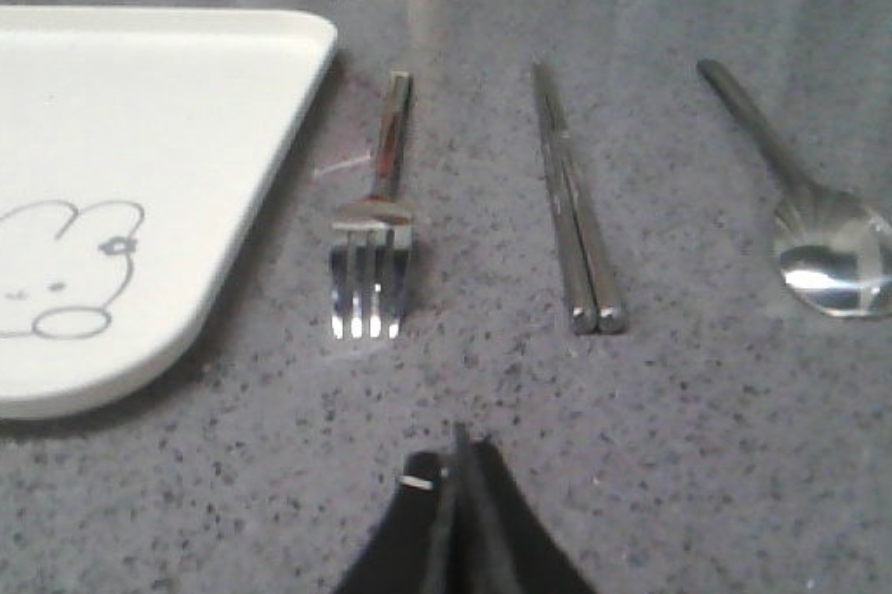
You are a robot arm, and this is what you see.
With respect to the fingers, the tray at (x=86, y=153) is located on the left.
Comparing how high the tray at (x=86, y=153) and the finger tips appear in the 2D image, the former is higher.
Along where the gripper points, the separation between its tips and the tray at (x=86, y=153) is 8.4 in.
